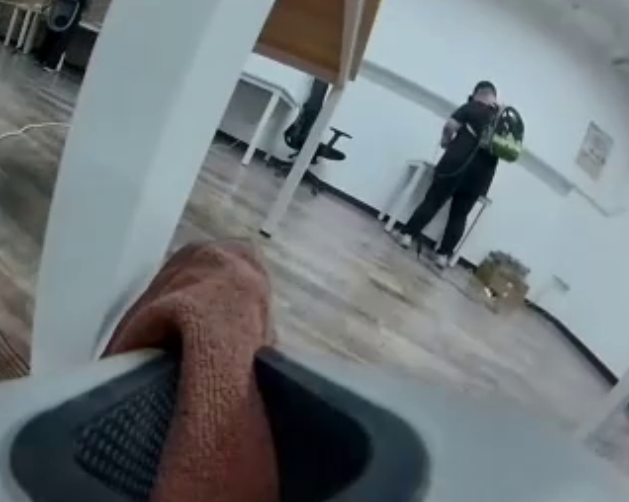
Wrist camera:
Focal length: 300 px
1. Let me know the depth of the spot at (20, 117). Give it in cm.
It's roughly 85.0 cm from the lens.
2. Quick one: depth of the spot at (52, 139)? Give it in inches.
The camera is 34.5 in from the spot at (52, 139).
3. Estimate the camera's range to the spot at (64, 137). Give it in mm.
Its depth is about 956 mm.
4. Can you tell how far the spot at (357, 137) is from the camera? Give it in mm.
Estimated at 3129 mm.
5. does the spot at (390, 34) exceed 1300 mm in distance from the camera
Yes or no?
Yes
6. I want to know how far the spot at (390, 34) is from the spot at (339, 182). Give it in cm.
About 168.0 cm, straight-line.
